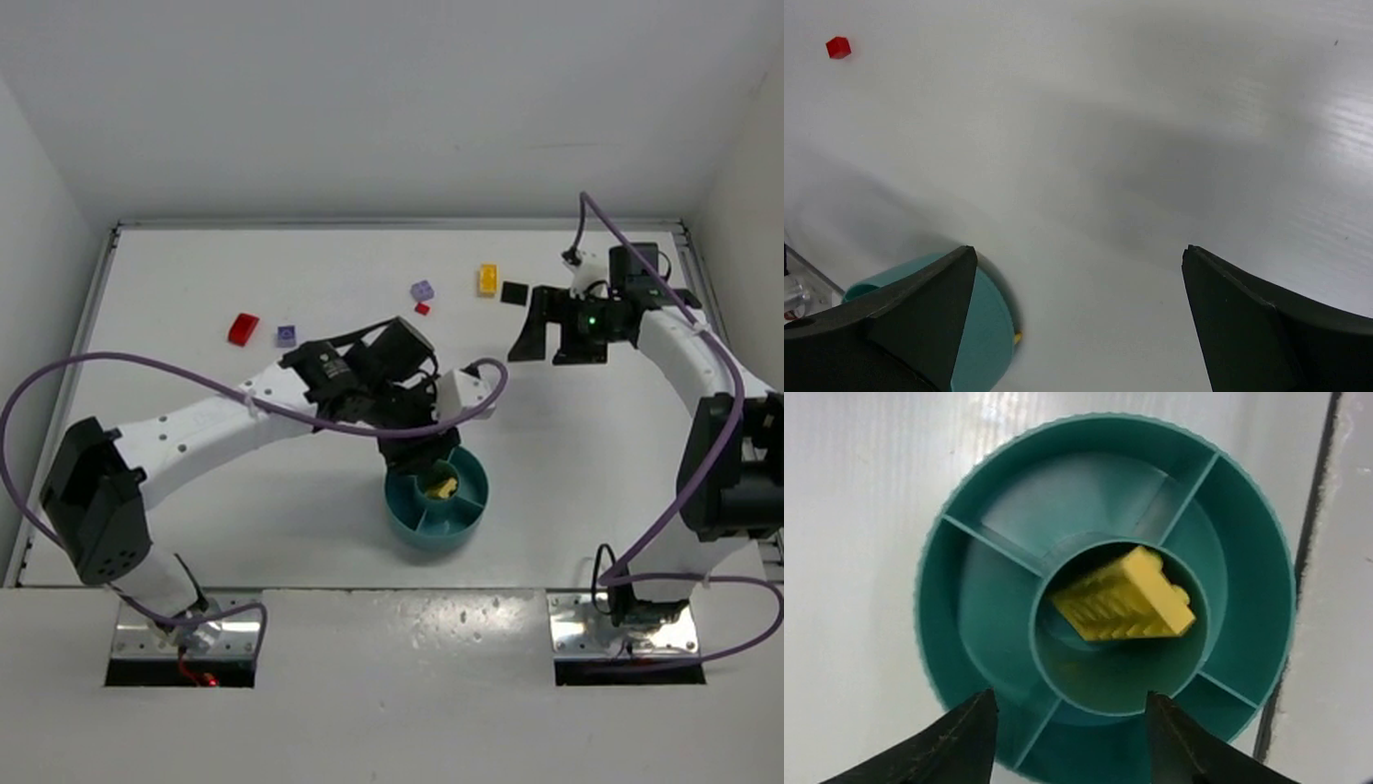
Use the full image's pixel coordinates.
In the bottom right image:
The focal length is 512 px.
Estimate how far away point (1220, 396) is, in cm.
27.1
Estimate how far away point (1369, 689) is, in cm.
31.4
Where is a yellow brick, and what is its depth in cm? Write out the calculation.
Position in the image: (1127, 598)
Opposite edges: (1101, 566), (1142, 638)
Size in pixels = √((1142 − 1101)² + (638 − 566)²) = 83 px
Actual size ≈ 3.0 cm
Distance from the camera = focal length × actual size / size in pixels = 512 × 3.0 / 83 = 18.5 cm
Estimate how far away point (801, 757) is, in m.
0.291
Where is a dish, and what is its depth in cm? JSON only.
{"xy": [973, 607], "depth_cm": 26.0}
